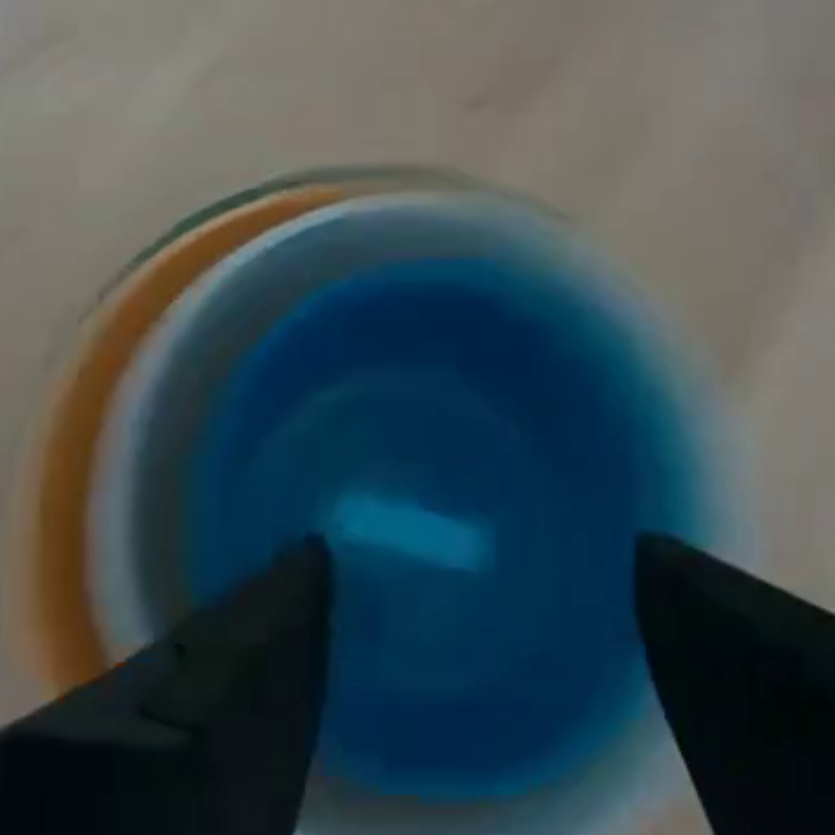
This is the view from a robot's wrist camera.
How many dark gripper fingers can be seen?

Two dark gripper fingers can be seen.

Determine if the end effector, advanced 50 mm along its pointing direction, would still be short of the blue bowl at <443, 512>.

yes

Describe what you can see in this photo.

A blurry, dim view from above shows round, bowl-like items that look stacked or nested, with a deep blue one on top and whitish, orange and dark green rims around it. They rest on a pale beige surface with faint streaks. Dark gripper fingers reach in from the lower left and lower right.

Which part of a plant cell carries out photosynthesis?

The chloroplast

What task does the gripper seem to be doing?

It seems to be stacking or unstacking colored bowls.

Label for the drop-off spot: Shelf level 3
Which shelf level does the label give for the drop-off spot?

Level 3

